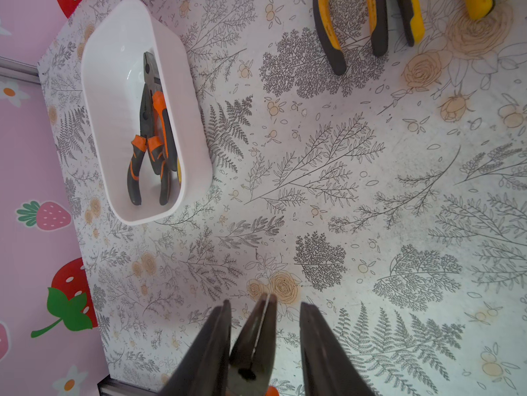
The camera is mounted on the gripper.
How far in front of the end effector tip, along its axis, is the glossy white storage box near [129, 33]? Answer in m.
~0.309 meters
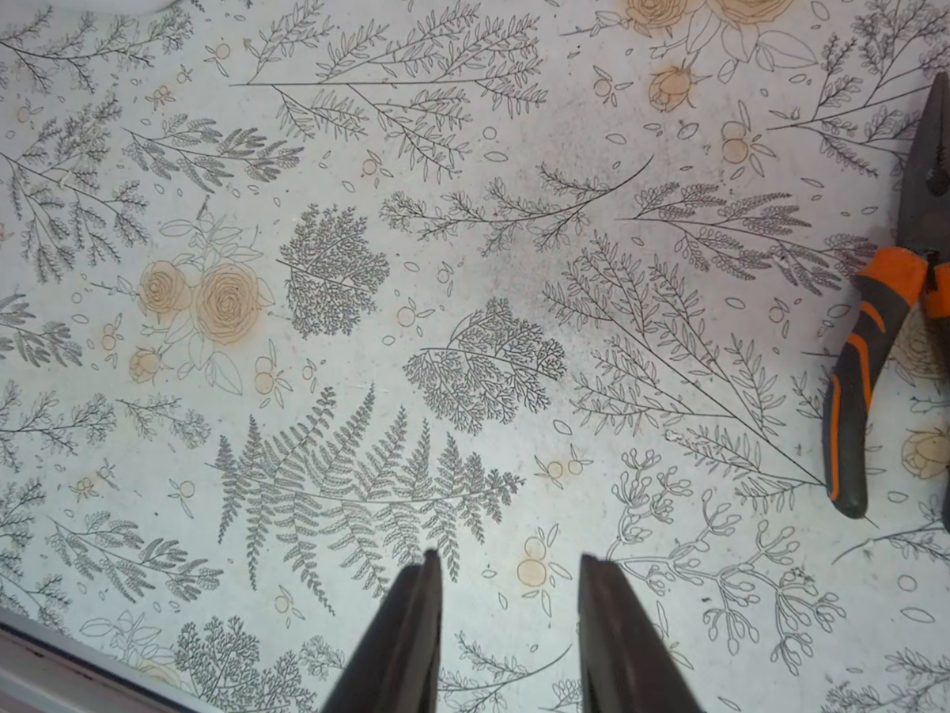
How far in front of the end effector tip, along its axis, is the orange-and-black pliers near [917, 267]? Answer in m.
~0.124 meters
